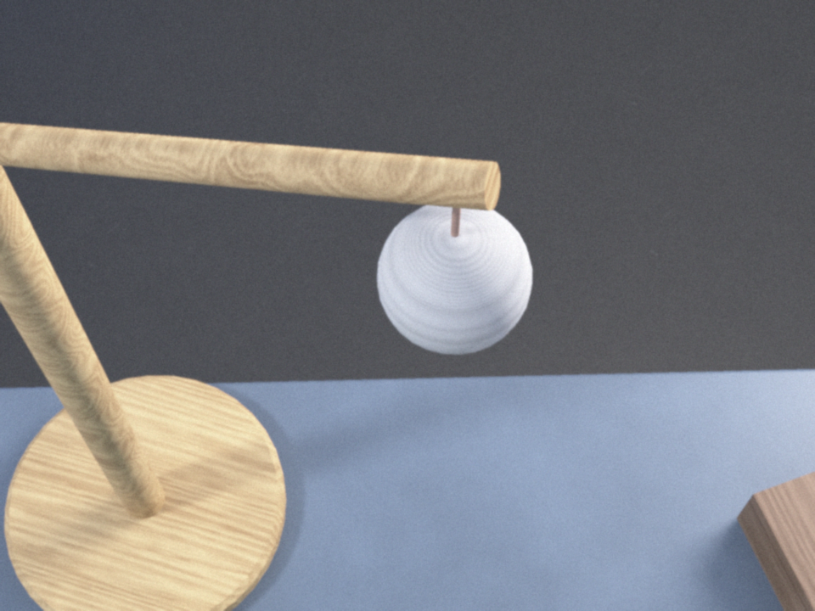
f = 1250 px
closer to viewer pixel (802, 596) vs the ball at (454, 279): The ball at (454, 279)
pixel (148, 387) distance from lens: 0.620 metres
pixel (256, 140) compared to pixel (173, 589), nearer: Pixel (173, 589)
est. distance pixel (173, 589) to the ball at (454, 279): 0.323 metres
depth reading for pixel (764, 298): 1.576 metres
